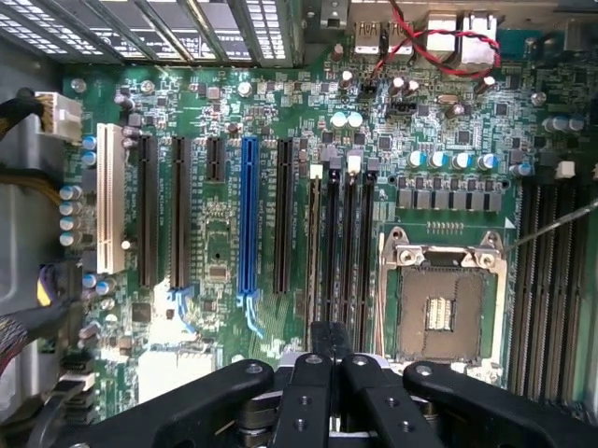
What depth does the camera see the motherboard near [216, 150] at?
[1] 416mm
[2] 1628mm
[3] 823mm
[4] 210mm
[4] 210mm
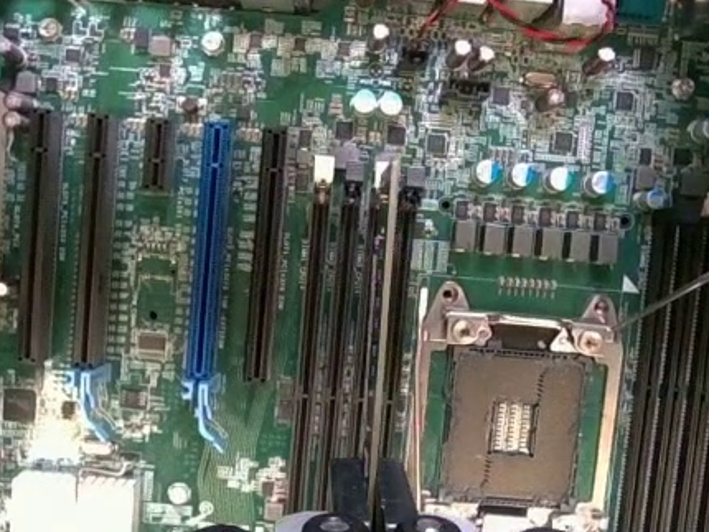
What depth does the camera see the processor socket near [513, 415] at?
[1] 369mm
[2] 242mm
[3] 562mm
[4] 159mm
[2] 242mm
